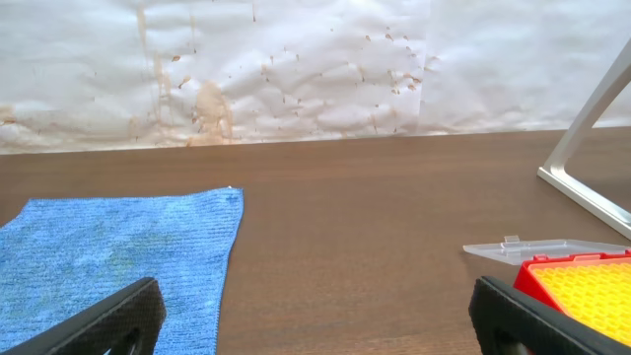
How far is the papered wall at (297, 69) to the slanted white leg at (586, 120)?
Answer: ~43.0 centimetres
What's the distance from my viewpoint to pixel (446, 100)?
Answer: ~61.3 centimetres
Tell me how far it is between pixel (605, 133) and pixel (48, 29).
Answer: ~102.8 centimetres
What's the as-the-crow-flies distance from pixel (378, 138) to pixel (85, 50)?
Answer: ~53.4 centimetres
